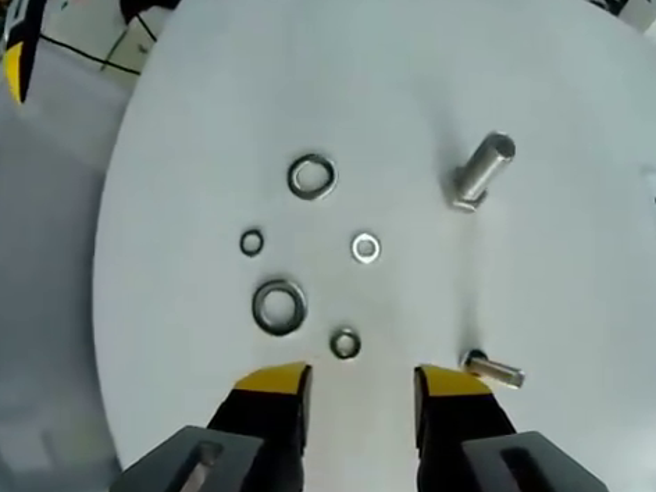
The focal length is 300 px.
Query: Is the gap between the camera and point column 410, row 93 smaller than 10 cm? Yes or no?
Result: no
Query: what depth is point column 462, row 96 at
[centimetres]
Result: 20.6 cm
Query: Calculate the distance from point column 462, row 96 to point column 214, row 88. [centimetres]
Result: 21.7 cm
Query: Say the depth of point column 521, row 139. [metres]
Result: 0.194 m
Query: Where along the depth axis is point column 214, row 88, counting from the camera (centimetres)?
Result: 22.7 cm
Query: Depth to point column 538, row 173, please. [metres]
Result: 0.186 m
